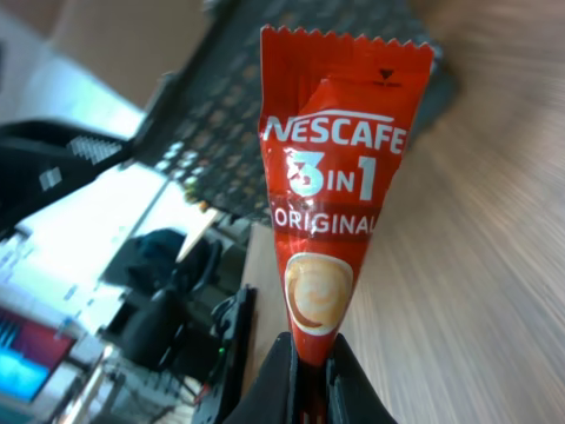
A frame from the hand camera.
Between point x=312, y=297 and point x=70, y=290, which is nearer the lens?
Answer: Point x=312, y=297
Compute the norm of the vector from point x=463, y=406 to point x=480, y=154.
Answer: 22.3 cm
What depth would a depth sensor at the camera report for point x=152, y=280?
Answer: 253.0 cm
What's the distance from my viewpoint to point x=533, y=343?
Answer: 20.5 cm
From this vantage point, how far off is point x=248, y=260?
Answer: 77.6 cm
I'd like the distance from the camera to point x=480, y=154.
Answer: 34.2 cm
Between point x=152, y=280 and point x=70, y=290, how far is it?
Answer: 214.2 cm
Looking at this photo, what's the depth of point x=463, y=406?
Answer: 22.1 cm
